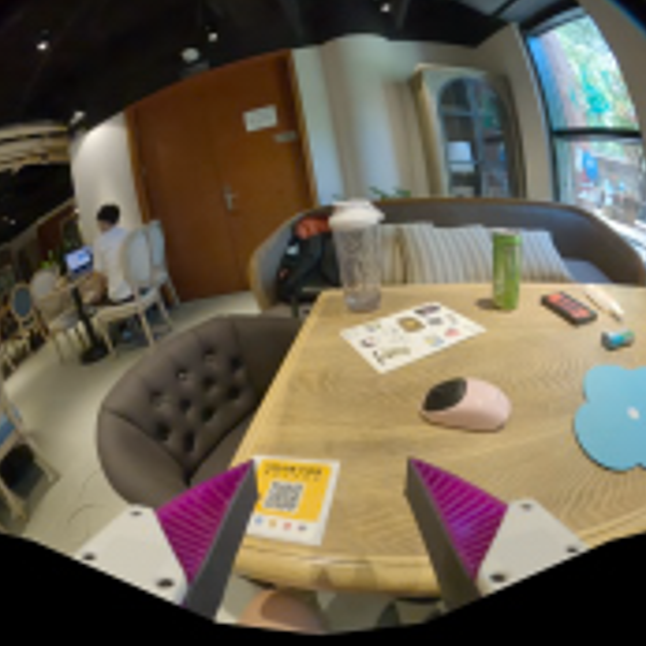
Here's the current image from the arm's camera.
In camera coordinates, the mouse located at (468, 401) has a depth of 0.33m.
The camera sees the spot at (576, 196) at a depth of 1.73m.
The depth of the spot at (345, 154) is 2.71m.
From where the picture was taken, the spot at (390, 162) is about 2.64m away.
Along the camera's viewing axis, the spot at (140, 102) is 2.56m out.
The spot at (442, 397) has a depth from the camera of 0.36m.
